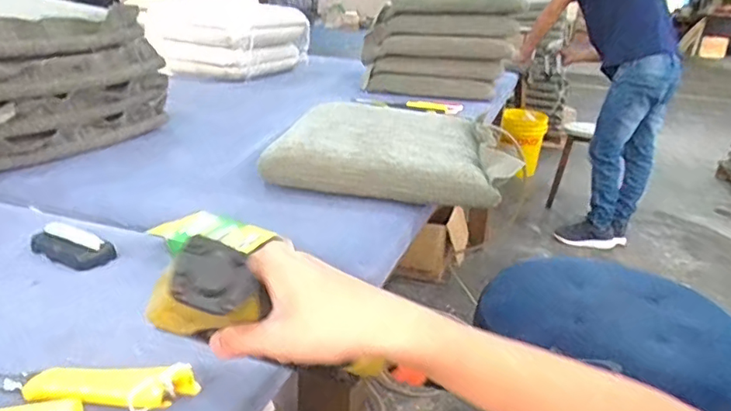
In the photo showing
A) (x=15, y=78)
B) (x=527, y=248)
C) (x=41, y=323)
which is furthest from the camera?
(x=527, y=248)

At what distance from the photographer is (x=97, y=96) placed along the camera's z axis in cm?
103.9

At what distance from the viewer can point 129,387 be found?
45.6 centimetres

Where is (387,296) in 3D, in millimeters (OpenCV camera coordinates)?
(15, 61, 369)

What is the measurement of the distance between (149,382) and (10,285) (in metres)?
0.280

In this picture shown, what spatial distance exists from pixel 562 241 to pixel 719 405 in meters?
1.966

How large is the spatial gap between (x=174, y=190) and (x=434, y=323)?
2.162ft

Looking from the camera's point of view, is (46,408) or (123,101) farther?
(123,101)

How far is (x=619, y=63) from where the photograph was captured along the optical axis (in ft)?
8.633

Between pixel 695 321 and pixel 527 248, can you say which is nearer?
pixel 695 321

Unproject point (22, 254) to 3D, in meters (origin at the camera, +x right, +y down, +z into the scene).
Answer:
(-0.424, 0.061, 0.682)

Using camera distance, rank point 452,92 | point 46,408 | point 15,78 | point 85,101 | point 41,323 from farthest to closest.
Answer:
1. point 452,92
2. point 85,101
3. point 15,78
4. point 41,323
5. point 46,408

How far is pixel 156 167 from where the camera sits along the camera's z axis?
0.997 m

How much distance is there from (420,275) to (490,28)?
99.4 centimetres

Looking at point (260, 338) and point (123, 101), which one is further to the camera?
point (123, 101)

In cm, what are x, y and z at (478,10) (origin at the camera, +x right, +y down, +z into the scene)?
(36.3, -62.7, 177.5)

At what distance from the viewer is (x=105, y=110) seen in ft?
3.496

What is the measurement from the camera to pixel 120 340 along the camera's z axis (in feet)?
1.742

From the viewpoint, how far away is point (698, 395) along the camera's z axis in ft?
2.815

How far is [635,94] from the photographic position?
8.554 ft

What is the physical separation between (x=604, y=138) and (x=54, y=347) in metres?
2.535

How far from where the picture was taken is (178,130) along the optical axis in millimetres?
1193

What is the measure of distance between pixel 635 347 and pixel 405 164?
484 mm
